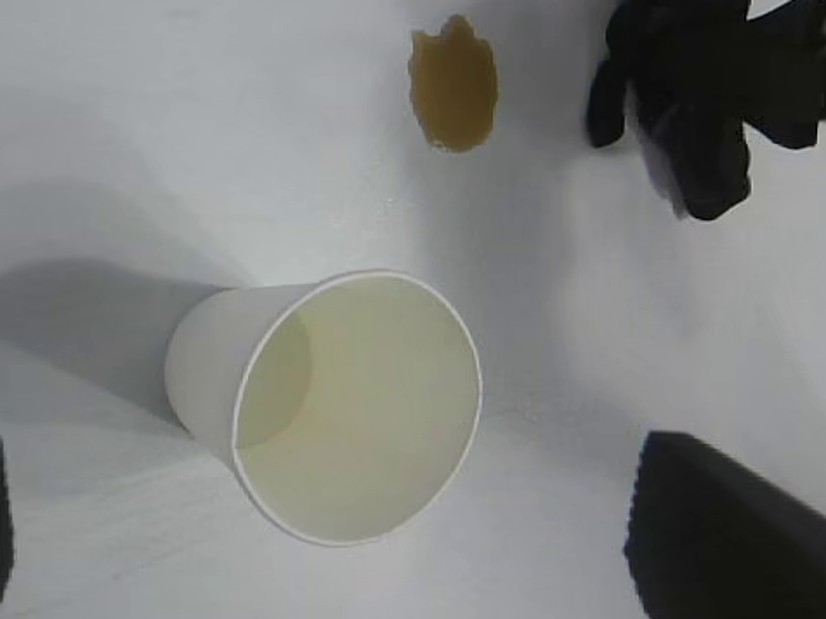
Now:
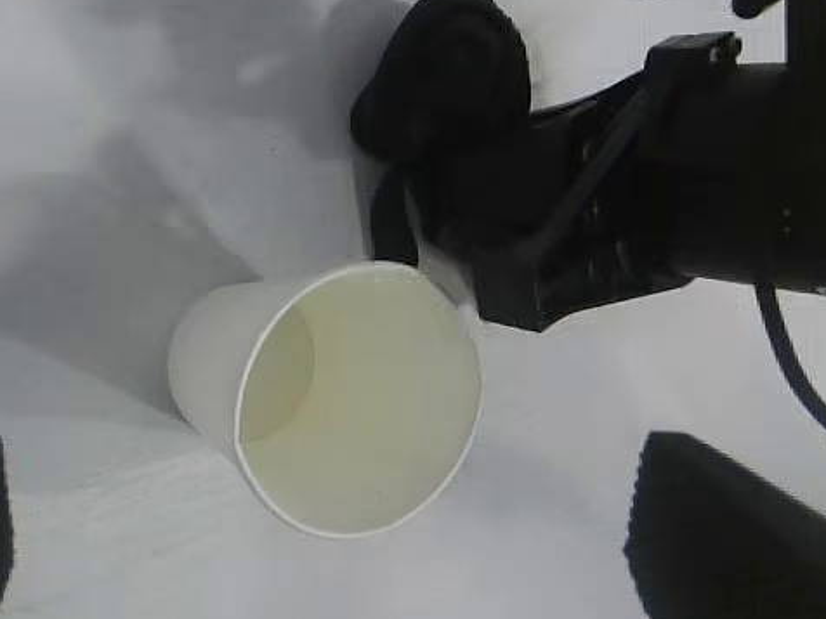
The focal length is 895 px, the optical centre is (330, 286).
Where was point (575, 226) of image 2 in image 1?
moved
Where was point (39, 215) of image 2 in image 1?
[38, 222]
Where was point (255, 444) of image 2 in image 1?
[254, 451]
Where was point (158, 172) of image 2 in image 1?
[157, 179]
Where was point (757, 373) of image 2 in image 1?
[757, 381]
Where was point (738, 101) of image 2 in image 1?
moved
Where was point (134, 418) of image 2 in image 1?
[132, 425]
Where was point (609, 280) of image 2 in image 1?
moved
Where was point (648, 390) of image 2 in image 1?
[647, 398]
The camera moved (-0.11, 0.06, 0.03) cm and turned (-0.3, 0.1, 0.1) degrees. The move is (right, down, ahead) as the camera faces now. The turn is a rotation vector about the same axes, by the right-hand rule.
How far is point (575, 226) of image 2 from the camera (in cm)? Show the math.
Same point in image 1: it moved, so can't triangulate
Depth ≈ 23.3 cm
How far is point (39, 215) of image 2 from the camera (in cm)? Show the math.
Same point in image 1: (38, 222)
Lens distortion: small
Without the rotation = (38, 222) rotated by (0.3, -0.1, -0.1) degrees = (36, 218)
Disparity in x = 36 - 39 = -3 px, too small to triangulate
Depth ≈ 25.0 cm
